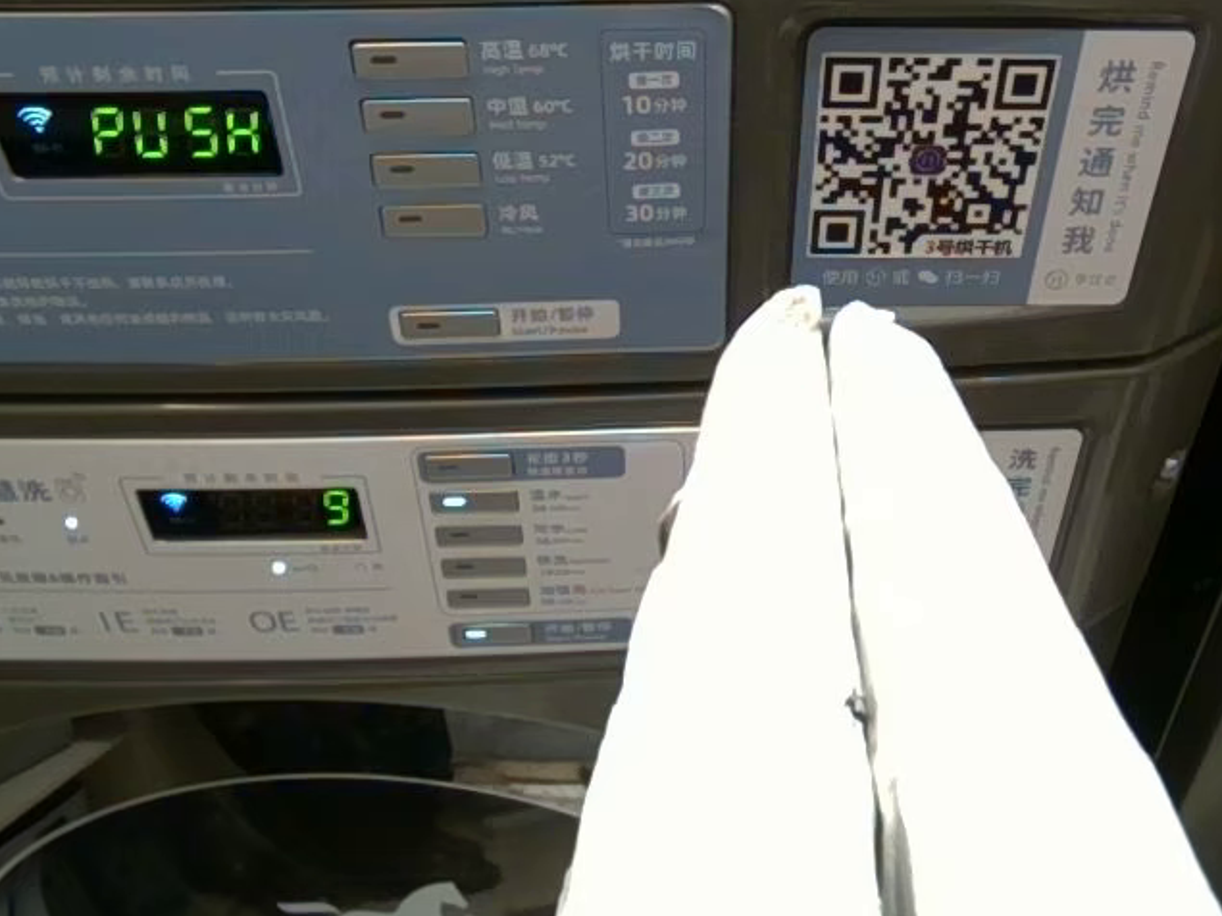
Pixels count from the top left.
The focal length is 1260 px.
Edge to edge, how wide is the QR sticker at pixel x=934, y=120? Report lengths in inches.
2.4 in
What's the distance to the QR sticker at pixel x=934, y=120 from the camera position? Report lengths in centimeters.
33.5 cm
